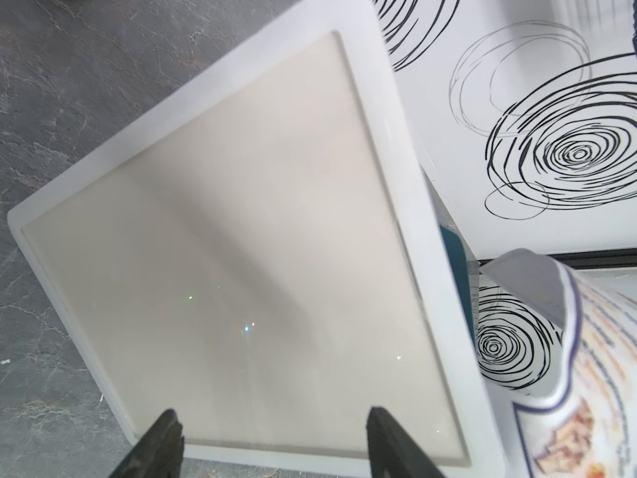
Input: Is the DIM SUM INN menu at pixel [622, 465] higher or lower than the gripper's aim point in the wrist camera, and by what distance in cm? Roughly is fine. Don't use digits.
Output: down four centimetres
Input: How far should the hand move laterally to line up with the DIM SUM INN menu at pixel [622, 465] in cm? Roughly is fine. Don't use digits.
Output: right thirteen centimetres
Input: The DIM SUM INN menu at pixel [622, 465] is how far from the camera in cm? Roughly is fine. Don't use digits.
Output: twelve centimetres
